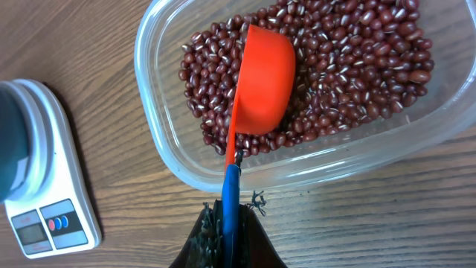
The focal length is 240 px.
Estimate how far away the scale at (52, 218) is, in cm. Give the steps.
True size ≈ 20.9 cm
Edge pixels: (11, 81), (62, 253)
Apparent size = √((62 − 11)² + (253 − 81)²) = 179 px
Depth = focal length × true size / apparent size = 240 × 20.9 / 179 = 28.0 cm
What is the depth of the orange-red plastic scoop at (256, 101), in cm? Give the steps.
True size ≈ 2.9 cm
Edge pixels: (235, 97), (285, 107)
Apparent size = √((285 − 235)² + (107 − 97)²) = 51 px
Depth = focal length × true size / apparent size = 240 × 2.9 / 51 = 13.6 cm
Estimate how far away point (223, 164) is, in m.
0.205
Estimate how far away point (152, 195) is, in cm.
24.3
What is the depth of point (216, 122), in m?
0.160
